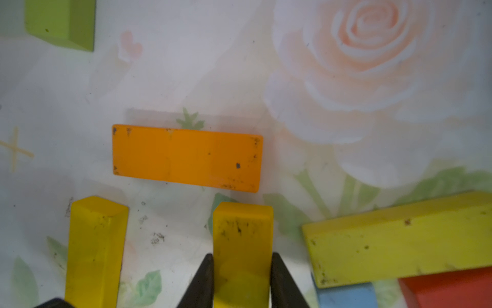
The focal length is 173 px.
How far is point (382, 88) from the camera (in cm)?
9.0
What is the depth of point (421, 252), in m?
0.084
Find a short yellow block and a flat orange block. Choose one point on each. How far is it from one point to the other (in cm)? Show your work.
Short yellow block: pixel (242, 234), depth ≈ 8.3 cm
Flat orange block: pixel (186, 157), depth ≈ 9.5 cm
Difference in the image plane ≈ 4.6 cm
Depth difference = 9.5 − 8.3 = 1.2 cm
Total distance = √(difference in the image plane² + depth difference²) = √(4.6² + 1.2²) = 4.8 cm
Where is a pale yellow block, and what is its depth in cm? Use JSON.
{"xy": [398, 234], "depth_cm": 8.4}
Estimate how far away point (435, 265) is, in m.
0.084
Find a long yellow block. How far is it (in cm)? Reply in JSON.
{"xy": [95, 248], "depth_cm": 11.1}
